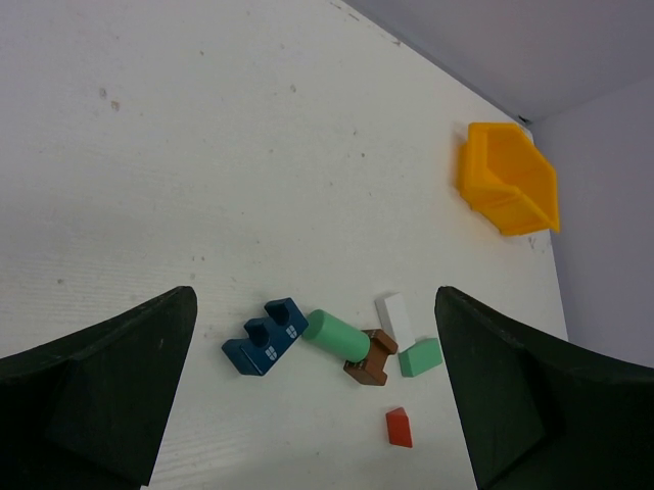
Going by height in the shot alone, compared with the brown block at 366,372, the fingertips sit higher.
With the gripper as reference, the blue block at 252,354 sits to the left.
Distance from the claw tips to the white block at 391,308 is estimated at 29 centimetres.
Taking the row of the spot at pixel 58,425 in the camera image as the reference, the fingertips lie above it.
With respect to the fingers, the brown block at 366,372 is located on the right.
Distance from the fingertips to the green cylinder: 20 centimetres.
